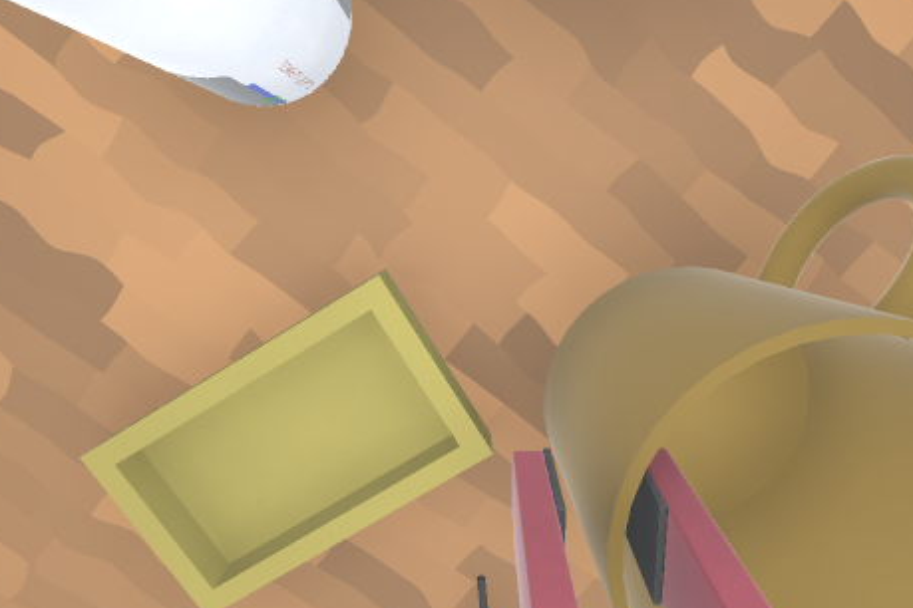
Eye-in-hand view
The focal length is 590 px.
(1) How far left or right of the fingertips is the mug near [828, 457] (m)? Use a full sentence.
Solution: With respect to the gripper tips, the lateral displacement of the mug near [828, 457] is 0.08 metres to the right.
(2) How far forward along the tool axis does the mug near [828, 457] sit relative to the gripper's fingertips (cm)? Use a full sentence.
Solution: For the fingertips to be even with the mug near [828, 457], the arm must advance 5 centimetres.
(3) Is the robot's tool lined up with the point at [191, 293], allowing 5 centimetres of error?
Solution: No
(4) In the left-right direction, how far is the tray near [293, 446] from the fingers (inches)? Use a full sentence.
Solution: To line the gripper up with the tray near [293, 446], it needs to move 3 inches to the left.
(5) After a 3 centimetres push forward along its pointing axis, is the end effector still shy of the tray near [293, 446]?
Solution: Yes
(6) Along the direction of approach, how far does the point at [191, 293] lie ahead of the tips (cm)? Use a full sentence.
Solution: Along the gripper's pointing direction, the point at [191, 293] lies ahead of the fingertips by 7 centimetres.
